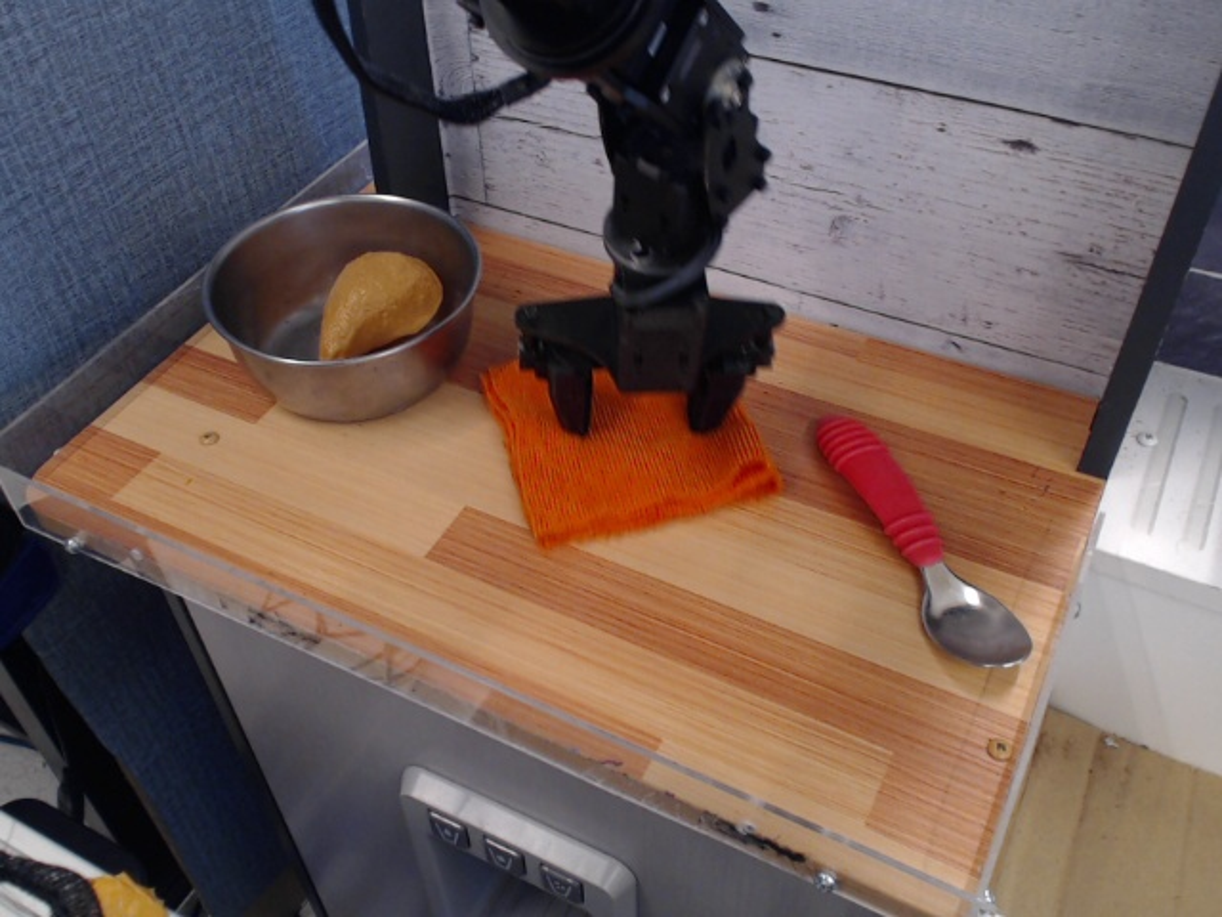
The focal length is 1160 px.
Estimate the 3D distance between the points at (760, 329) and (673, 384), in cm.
4.6
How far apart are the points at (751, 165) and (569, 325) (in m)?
0.095
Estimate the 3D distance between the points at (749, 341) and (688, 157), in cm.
8.4
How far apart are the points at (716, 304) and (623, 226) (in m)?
0.062
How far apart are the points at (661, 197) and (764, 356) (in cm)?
9.9
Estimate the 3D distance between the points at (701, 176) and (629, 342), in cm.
6.5
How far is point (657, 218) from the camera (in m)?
0.386
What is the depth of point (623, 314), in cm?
39.2
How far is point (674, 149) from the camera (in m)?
0.379
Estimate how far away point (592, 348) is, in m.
0.432
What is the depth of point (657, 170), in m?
0.372
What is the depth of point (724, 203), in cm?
38.3
